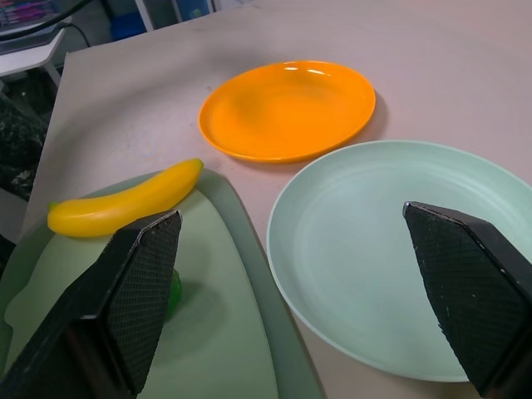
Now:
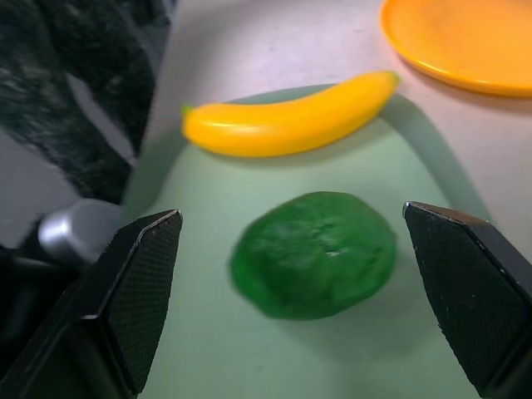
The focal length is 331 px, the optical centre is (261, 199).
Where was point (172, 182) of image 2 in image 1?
[40, 266]
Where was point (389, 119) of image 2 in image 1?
[202, 189]
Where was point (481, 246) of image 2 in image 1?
on the gripper
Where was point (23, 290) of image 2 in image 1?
out of view
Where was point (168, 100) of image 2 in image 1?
[41, 199]
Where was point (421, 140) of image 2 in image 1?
[223, 202]
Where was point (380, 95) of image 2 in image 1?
[189, 176]
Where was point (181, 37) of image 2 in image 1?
[56, 142]
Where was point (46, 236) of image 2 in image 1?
out of view
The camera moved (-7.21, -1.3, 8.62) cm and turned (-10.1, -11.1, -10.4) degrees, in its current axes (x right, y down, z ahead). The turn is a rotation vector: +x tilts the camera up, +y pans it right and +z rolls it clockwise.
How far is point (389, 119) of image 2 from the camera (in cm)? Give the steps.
Match in image 1: (202, 189)
Lens distortion: small
Corrected for the turn = (202, 189) rotated by (10.1, 11.1, 10.4) degrees = (274, 126)
Parallax in x = 274 − 389 = -115 px
Pixels from centre = 274 − 261 = 13 px
Depth = (focal length × move right − pixels from centre × move ahead) / parallax = (331 × (-7.21) − 13 × 8.62) / (-115) = (-2386.51 − 112.06) / (-115) = -2498.57 / (-115) = 21.7 cm
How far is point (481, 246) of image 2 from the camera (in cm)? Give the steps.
Match in image 1: it moves with the camera, so can't triangulate
Depth by eye ≈ 6.7 cm
